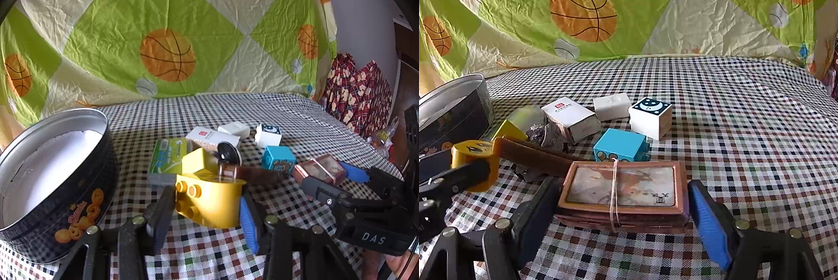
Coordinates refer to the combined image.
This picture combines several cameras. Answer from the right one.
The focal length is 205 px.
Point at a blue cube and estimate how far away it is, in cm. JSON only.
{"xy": [620, 146], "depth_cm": 17.3}
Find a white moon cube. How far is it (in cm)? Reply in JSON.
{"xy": [650, 116], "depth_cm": 21.2}
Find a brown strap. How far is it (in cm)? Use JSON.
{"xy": [534, 156], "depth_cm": 15.0}
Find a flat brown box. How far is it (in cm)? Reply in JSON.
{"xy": [623, 198], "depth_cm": 10.3}
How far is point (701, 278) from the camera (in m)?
0.099
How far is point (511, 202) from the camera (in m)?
0.163
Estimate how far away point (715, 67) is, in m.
0.396
